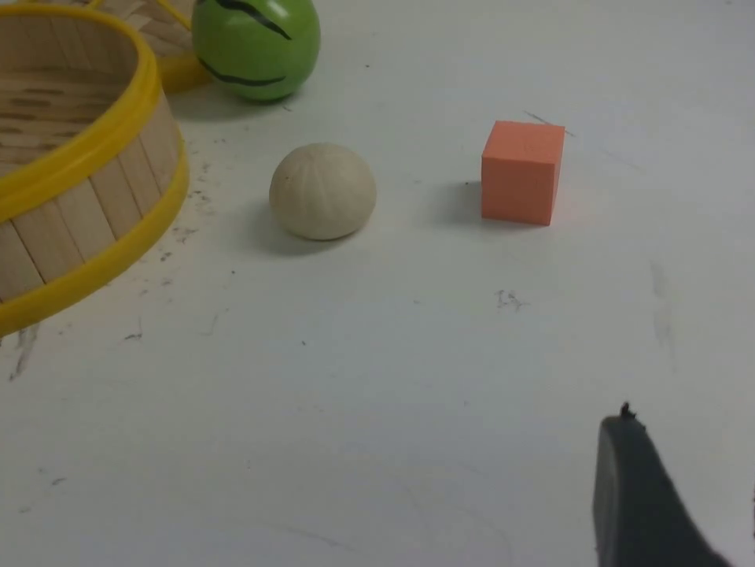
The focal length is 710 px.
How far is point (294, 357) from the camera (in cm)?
29.3
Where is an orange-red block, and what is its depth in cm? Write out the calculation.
Pixel: (522, 174)
Edge pixels: (512, 222), (526, 122)
Span in the image = sqrt((526 - 512)**2 + (222 - 122)**2) = 101 px
True span ~ 4.8 cm
Depth = focal length * true span / span in the image = 710 * 4.8 / 101 = 33.7 cm
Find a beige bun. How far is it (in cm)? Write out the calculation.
Pixel: (322, 191)
Edge pixels: (269, 191), (377, 191)
Span in the image = 377 - 269 = 108 px
True span ~ 5.1 cm
Depth = focal length * true span / span in the image = 710 * 5.1 / 108 = 33.5 cm
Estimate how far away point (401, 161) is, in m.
0.40
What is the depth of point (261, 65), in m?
0.41
